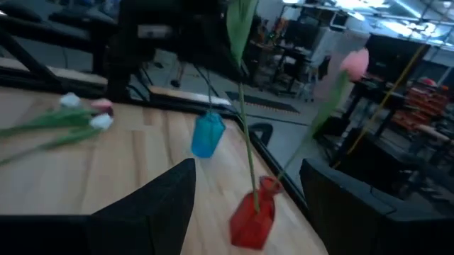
The pink tulip seen at [355, 63] sits, compared with the blue vase seen at [210, 127], to the right in the photo.
best vertical move in the frame to get away from the pink tulip seen at [355, 63]: down
Vertical direction in the photo, the pink tulip seen at [355, 63] to the blue vase seen at [210, 127]: down.
Pushing the pink tulip seen at [355, 63] to the blue vase seen at [210, 127] moves it, in depth from the camera, farther
